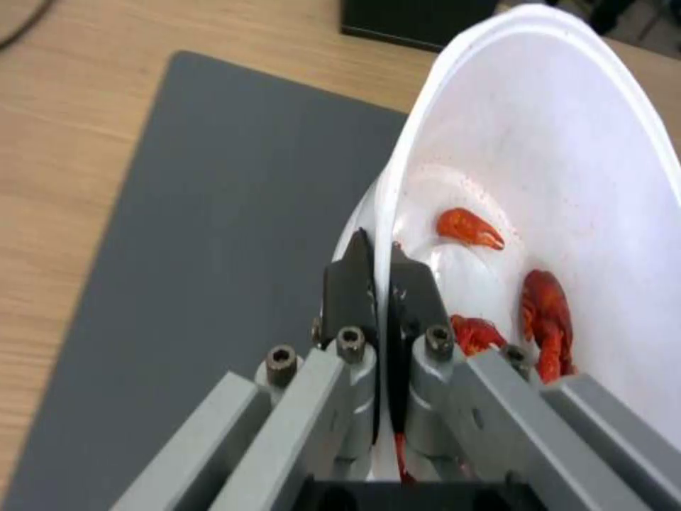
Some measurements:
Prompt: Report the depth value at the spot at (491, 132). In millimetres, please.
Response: 202 mm

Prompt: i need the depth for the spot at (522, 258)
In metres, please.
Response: 0.235 m

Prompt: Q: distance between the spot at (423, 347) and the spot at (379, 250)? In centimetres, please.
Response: 3.2 cm

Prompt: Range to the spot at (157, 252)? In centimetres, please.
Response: 31.1 cm

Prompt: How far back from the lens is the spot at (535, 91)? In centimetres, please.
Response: 18.3 cm

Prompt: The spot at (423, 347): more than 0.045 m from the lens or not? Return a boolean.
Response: true

